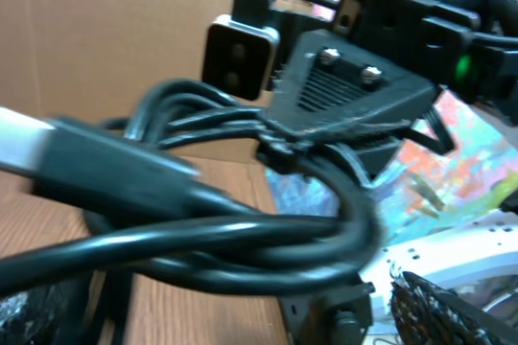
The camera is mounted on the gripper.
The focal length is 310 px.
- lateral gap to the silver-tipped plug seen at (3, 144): Left 4.8cm.
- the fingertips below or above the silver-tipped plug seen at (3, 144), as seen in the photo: Below.
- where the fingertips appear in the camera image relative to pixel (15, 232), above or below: Below.
